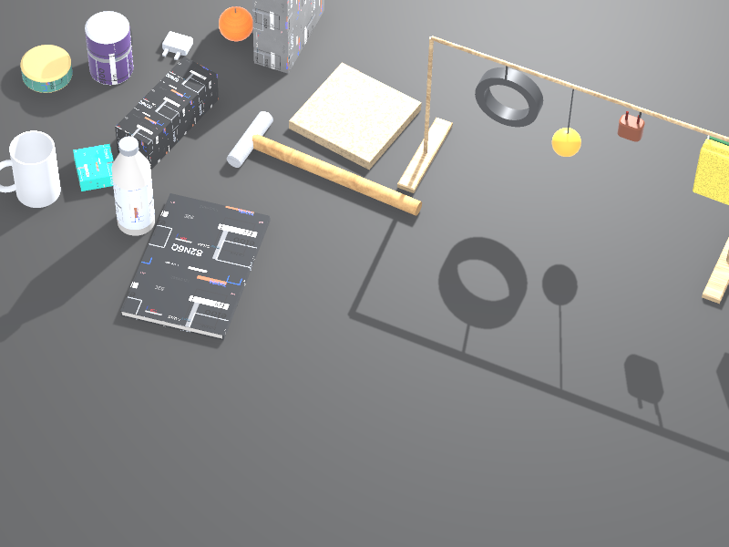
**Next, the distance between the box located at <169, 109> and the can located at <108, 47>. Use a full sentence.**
The actual distance between the box located at <169, 109> and the can located at <108, 47> is close to 0.15 m.

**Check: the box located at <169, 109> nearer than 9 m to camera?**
Yes

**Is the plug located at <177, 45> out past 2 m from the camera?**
Yes

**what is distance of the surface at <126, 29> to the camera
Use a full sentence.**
From the viewpoint of this photo, the surface at <126, 29> is 3.91 m away.

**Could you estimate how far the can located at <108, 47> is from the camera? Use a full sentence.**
The estimated depth of the can located at <108, 47> from the camera is 3.90 m.

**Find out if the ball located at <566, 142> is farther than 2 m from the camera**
Yes

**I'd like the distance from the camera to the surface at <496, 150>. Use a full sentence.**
The surface at <496, 150> has a depth from the camera of 3.91 m.

